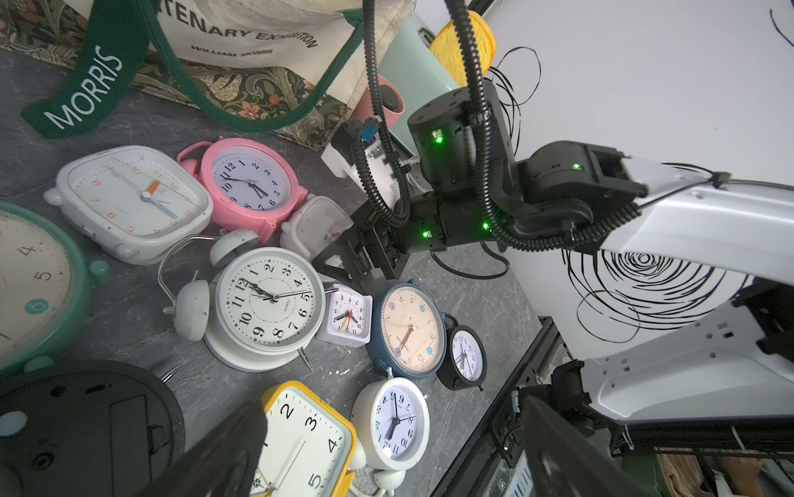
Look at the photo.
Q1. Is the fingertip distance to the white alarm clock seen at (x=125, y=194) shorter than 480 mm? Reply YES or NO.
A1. YES

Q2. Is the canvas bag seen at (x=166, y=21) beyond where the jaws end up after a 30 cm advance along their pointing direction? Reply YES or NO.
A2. NO

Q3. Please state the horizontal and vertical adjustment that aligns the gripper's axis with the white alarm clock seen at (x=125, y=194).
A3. The gripper should go 236 mm left and 20 mm up.

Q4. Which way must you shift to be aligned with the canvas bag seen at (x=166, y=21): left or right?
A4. The canvas bag seen at (x=166, y=21)? left.

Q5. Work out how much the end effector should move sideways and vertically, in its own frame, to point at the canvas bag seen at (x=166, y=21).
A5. To center the canvas bag seen at (x=166, y=21) on the tool axis, the gripper moves 190 mm left and 144 mm up.

